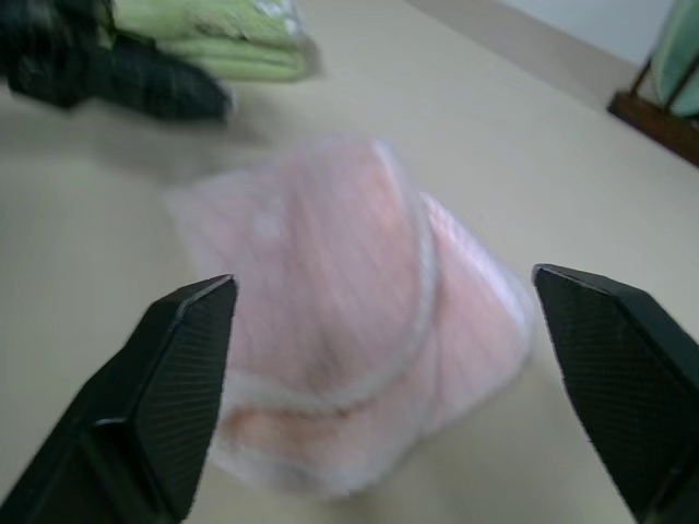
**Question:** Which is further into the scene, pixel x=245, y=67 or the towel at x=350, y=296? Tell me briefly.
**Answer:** Pixel x=245, y=67 is farther.

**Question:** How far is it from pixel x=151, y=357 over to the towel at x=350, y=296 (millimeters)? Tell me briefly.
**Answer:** 144 millimetres or so.

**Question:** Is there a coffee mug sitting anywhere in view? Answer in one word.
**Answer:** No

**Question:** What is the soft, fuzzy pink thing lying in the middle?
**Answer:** It is a pink towel or cloth.

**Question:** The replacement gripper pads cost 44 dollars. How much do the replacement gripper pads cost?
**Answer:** The replacement gripper pads cost 44 dollars.

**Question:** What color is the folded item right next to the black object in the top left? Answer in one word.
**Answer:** Green

